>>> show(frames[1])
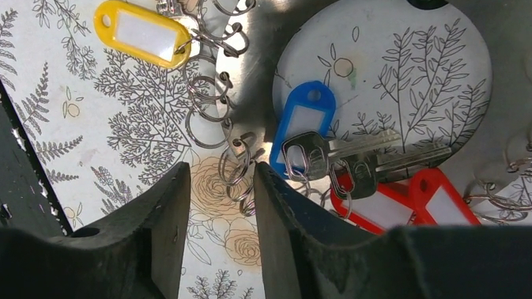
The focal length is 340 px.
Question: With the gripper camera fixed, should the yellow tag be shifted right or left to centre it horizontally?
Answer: Right

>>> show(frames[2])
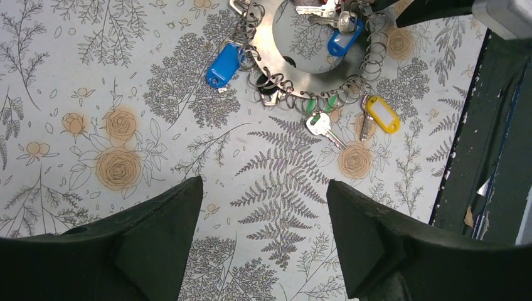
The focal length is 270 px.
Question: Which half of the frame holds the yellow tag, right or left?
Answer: Right

